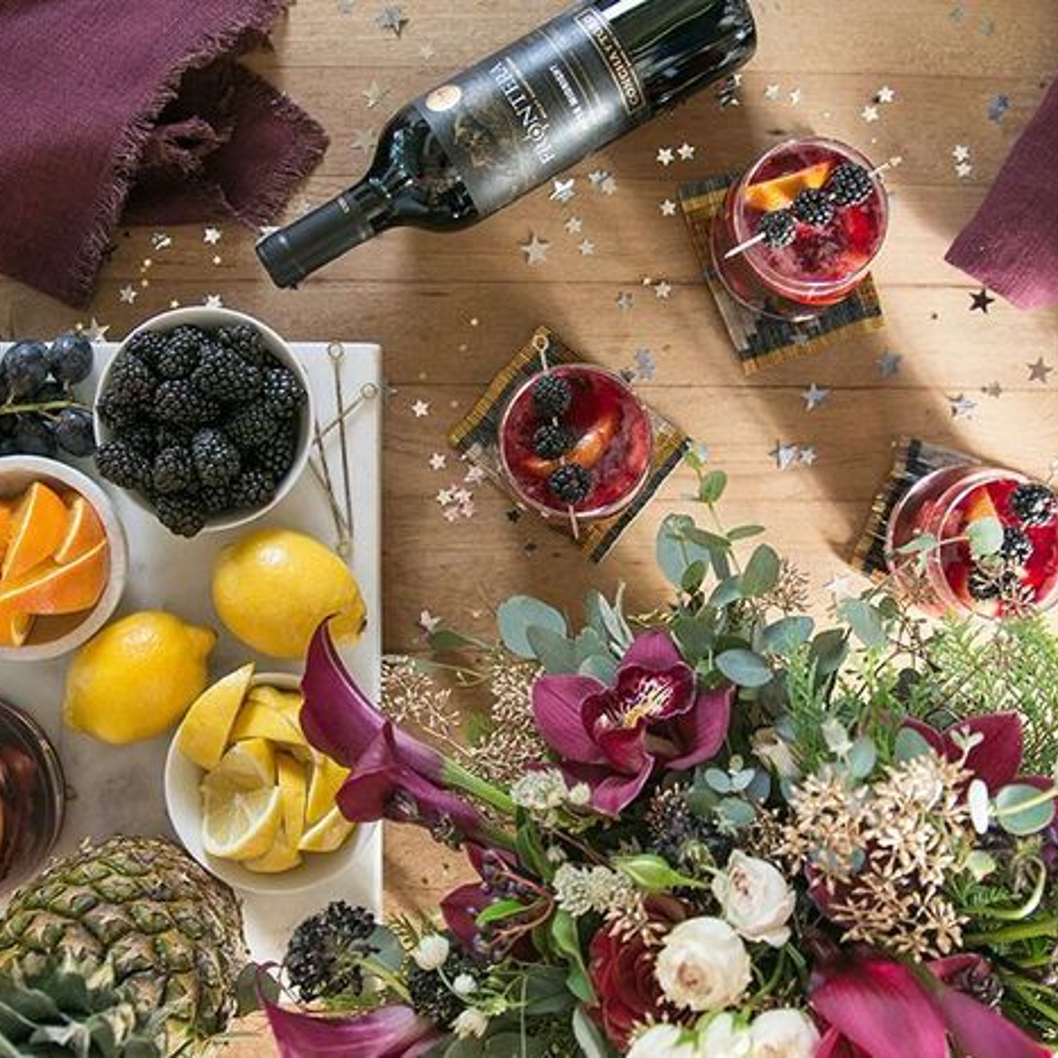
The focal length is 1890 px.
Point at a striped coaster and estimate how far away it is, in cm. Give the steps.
Position in the image: (488, 442)
Endpoints: (485, 390), (646, 506)
Apparent size = sqrt((646 - 485)^2 + (506 - 390)^2) = 198 px
Physical size: about 11.1 cm
Distance from the camera = focal length * physical size / apparent size = 1890 * 11.1 / 198 = 106.0 cm
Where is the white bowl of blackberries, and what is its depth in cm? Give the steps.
Position in the image: (202, 420)
Endpoints: (200, 309), (207, 531)
Apparent size = sqrt((207 - 200)^2 + (531 - 309)^2) = 222 px
Physical size: about 10.8 cm
Distance from the camera = focal length * physical size / apparent size = 1890 * 10.8 / 222 = 91.9 cm
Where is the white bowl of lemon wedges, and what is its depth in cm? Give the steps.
Position in the image: (257, 789)
Endpoints: (211, 687), (304, 889)
Apparent size = sqrt((304 - 211)^2 + (889 - 687)^2) = 222 px
Physical size: about 11.1 cm
Distance from the camera = focal length * physical size / apparent size = 1890 * 11.1 / 222 = 94.5 cm
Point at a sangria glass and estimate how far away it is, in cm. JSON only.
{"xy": [954, 553], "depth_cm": 102.2}
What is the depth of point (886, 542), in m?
1.05
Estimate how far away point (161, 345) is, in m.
0.92
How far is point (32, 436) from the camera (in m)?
0.97
